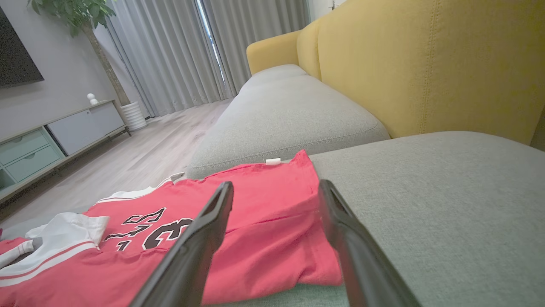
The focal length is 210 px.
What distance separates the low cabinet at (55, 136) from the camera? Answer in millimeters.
1767 mm
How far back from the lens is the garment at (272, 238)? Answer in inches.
7.5 in
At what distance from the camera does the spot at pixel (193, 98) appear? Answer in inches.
137.5 in
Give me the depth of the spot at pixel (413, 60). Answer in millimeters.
426 mm
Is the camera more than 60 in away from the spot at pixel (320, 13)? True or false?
true
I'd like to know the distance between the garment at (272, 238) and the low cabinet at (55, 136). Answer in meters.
2.498 m
